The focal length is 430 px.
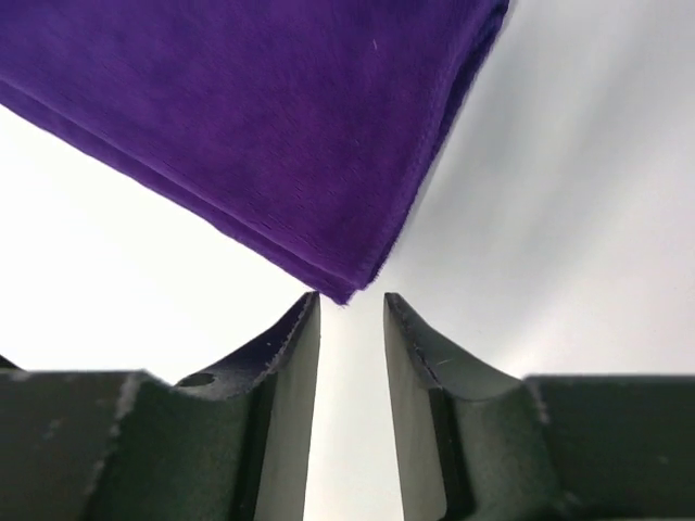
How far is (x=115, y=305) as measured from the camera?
28.4cm

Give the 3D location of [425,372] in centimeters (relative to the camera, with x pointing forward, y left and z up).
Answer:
(7.8, -1.3, -2.0)

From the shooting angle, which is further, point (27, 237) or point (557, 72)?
point (27, 237)

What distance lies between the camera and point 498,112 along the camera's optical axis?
0.559ft

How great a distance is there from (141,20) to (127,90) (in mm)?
36

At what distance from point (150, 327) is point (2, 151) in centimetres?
15.6

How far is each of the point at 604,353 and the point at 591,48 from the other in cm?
12.2

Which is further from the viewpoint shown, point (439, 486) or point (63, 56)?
point (63, 56)

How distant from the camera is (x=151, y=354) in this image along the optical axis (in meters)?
0.28

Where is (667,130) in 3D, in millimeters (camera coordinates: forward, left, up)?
(152, -114, 48)

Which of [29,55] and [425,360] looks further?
[29,55]

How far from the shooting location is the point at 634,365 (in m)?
0.18

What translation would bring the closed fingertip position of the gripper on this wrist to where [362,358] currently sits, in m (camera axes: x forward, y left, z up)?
(0.076, -0.006, -0.034)

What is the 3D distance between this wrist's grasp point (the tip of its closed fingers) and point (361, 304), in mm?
68

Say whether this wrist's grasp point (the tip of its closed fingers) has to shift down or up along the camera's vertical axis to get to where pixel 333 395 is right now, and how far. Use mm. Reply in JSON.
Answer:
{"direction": "down", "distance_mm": 58}

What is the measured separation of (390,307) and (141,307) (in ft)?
0.69

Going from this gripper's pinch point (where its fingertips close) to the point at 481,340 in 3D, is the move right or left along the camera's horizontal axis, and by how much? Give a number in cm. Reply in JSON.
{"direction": "right", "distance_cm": 6.1}

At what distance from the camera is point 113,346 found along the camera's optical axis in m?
0.30

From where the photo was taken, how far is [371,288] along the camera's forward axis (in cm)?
21.2

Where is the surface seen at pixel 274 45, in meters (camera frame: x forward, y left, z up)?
(0.190, 0.035, 0.098)

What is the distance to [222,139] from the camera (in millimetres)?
212

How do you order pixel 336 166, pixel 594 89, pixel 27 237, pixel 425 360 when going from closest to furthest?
1. pixel 425 360
2. pixel 594 89
3. pixel 336 166
4. pixel 27 237

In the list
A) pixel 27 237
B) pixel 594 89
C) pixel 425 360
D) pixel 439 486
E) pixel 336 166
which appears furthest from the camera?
pixel 27 237

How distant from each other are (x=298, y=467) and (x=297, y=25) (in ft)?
0.57

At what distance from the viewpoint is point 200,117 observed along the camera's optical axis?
0.21 meters

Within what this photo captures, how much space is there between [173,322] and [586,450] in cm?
27.3

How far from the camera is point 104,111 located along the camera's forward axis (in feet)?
0.75
